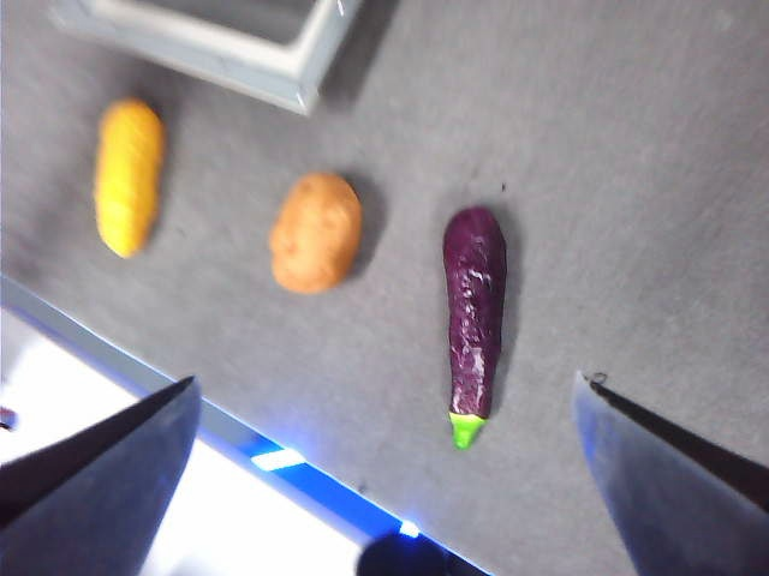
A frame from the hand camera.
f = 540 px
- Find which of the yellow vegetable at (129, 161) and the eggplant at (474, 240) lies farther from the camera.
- the yellow vegetable
